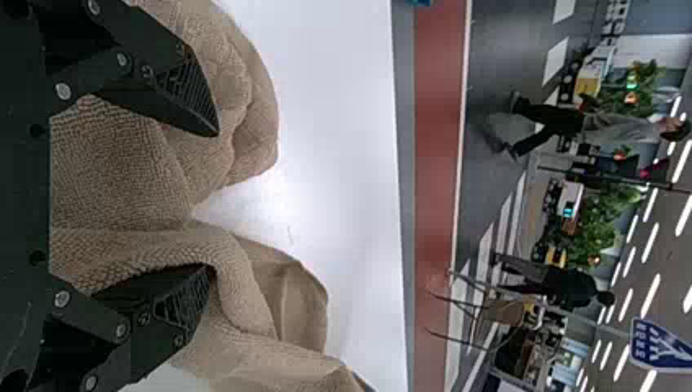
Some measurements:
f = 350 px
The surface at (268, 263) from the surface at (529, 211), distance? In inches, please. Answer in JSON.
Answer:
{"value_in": 310.8}
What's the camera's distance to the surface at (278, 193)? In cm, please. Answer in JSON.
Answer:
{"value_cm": 32.0}
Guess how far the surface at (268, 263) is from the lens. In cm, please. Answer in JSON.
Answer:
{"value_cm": 31.0}
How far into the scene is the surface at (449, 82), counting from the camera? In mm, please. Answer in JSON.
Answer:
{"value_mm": 2632}
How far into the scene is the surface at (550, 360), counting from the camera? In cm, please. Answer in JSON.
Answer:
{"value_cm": 796.0}
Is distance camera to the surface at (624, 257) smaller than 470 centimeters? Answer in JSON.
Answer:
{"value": false}
